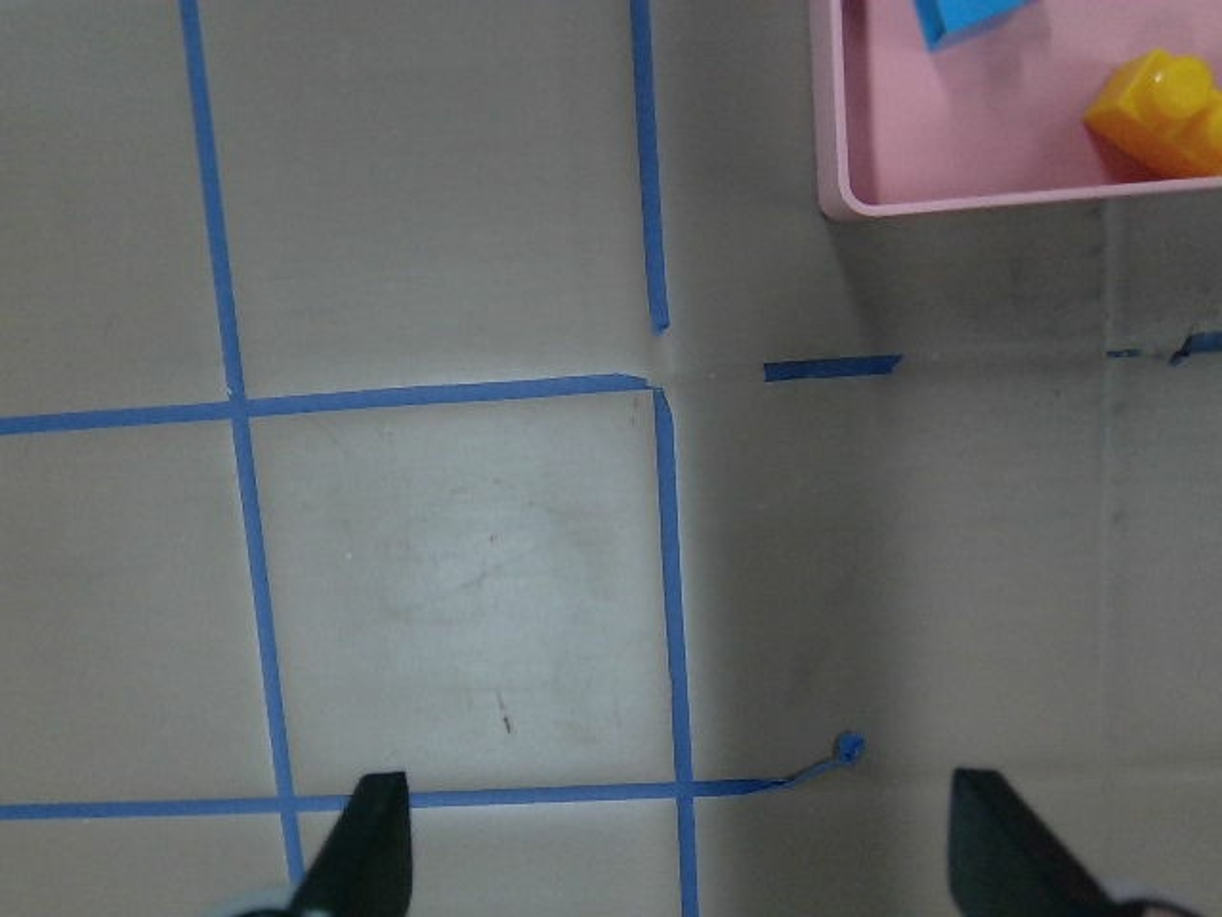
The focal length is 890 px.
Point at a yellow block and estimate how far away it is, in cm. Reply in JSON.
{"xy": [1156, 109], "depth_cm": 41.2}
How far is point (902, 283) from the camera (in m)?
0.47
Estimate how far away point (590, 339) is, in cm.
48.6
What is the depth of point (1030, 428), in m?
0.48
